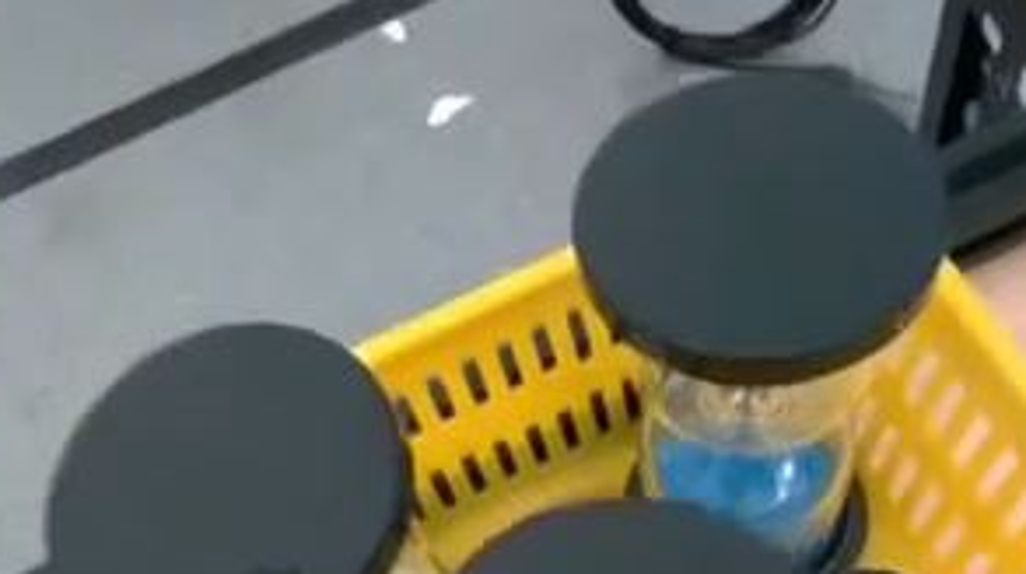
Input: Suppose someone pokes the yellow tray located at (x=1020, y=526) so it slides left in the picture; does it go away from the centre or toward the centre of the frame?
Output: Toward the centre
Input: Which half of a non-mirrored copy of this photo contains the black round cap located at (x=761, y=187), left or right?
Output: Right
